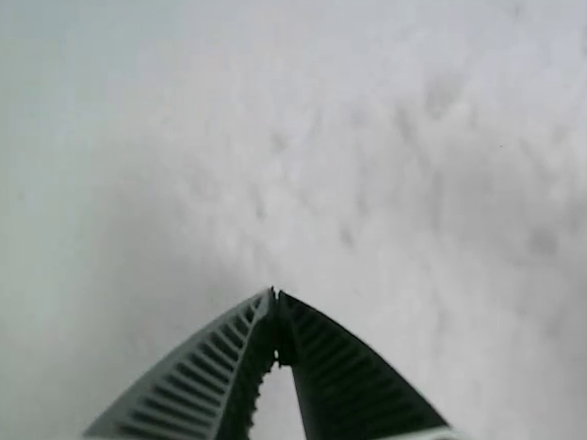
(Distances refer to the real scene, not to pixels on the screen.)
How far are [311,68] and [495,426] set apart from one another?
141mm

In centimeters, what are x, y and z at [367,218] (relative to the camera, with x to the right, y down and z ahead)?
(2.6, -0.1, 16.4)

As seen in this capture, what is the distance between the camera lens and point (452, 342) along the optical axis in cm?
14.9

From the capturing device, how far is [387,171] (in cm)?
16.7

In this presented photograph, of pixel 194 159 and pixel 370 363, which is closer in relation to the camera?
pixel 370 363

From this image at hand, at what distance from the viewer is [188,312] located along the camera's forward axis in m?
0.168

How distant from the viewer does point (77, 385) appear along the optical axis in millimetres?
168

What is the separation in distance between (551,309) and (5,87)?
0.244 m

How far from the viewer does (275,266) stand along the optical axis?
0.545ft

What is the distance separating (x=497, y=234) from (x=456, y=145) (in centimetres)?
3.4

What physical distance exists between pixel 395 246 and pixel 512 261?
0.037 m

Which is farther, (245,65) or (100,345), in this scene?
(245,65)

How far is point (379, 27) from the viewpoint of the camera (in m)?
0.183

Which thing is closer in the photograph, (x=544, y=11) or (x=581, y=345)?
(x=581, y=345)

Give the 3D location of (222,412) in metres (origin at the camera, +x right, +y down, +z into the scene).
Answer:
(-0.013, 0.035, 0.085)

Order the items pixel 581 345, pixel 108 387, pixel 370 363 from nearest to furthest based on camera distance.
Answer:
pixel 370 363, pixel 581 345, pixel 108 387

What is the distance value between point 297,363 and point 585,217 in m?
0.111

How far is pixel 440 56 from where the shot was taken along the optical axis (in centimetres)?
17.5

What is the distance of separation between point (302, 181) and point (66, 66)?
0.417 feet

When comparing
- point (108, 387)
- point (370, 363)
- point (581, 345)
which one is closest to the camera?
point (370, 363)

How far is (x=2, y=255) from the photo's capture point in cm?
19.0

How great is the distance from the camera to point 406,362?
0.150m

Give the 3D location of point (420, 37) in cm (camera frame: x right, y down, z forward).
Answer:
(4.9, -7.1, 17.8)
